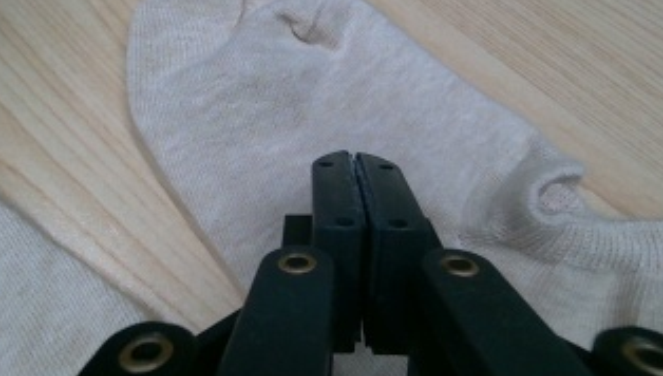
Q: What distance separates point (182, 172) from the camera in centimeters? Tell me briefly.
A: About 11.6 cm.
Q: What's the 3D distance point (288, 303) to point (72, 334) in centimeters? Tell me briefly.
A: It comes to 6.4 cm.
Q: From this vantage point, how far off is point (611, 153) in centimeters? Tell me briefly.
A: 12.8 cm from the camera.
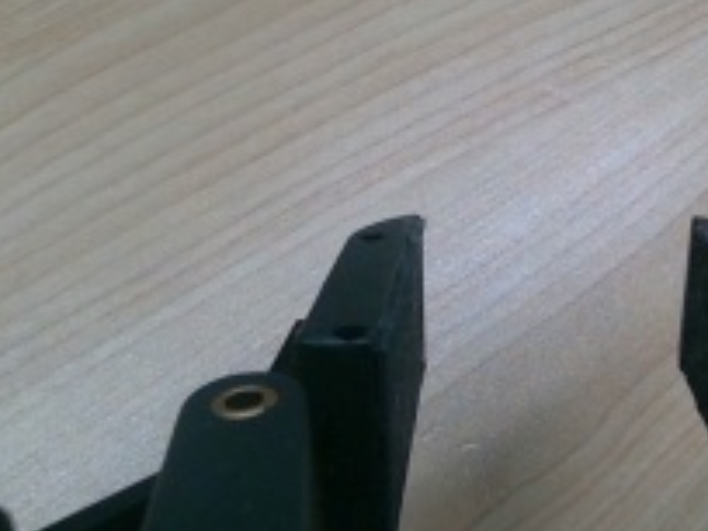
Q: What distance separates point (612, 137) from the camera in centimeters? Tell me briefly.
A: About 16.3 cm.
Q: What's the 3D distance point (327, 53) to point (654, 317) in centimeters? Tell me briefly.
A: It comes to 9.7 cm.
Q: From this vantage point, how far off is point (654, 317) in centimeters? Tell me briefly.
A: 14.1 cm from the camera.
